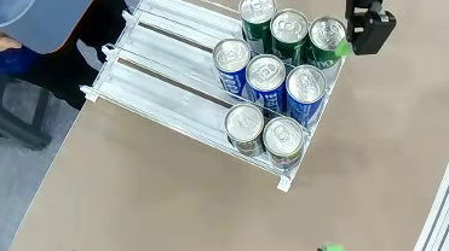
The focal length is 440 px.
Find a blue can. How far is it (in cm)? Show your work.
Position in the image: (265, 75)
Opposite edges: (248, 83), (283, 83)
Apparent size = 283 − 248 = 35 px
True size ≈ 4.5 cm
Depth = focal length × true size ÷ apparent size = 440 × 4.5 ÷ 35 = 56.6 cm
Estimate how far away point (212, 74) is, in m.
0.712
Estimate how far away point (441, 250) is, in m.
0.692
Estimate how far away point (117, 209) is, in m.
0.690
